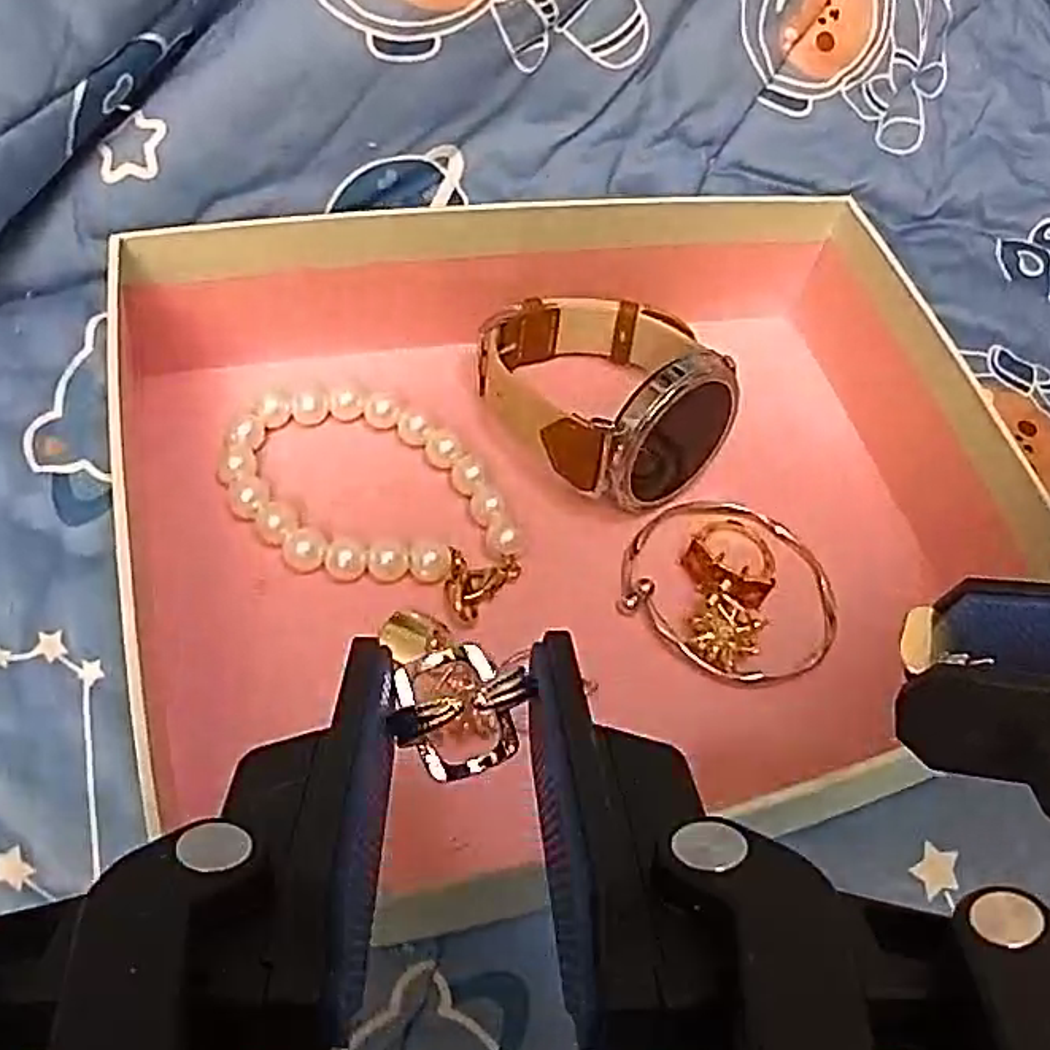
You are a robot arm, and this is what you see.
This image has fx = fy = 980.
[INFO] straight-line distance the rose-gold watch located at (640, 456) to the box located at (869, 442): 0.09 metres
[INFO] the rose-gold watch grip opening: 0.06 metres
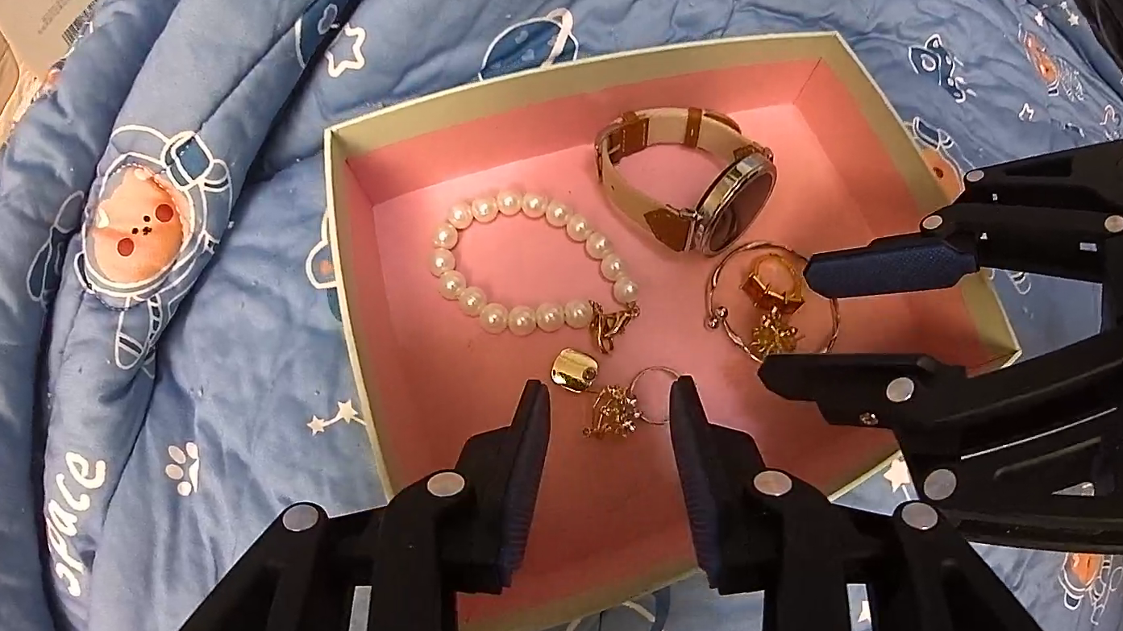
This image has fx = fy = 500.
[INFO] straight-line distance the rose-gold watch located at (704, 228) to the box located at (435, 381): 0.10 metres
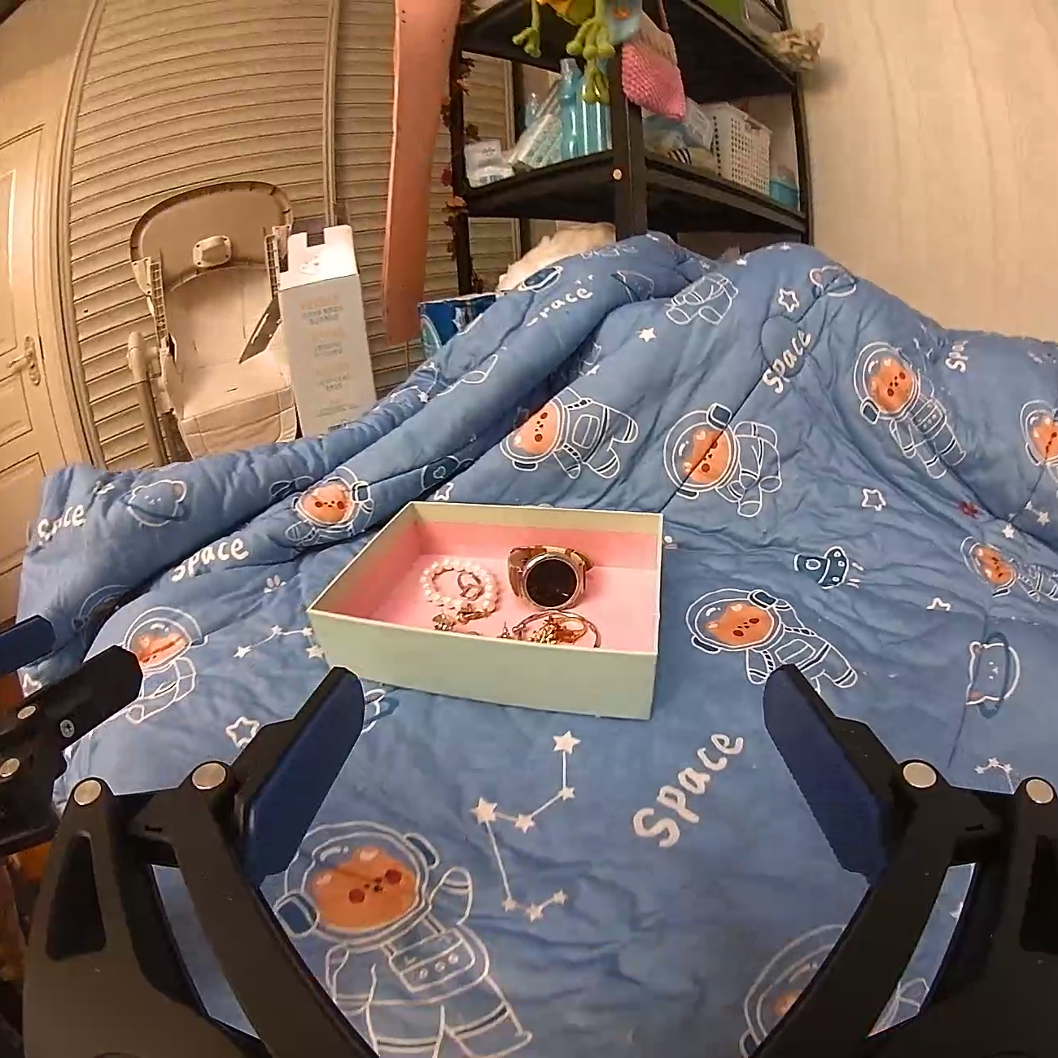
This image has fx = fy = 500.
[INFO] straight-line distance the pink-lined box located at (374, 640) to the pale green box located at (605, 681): 0.13 metres
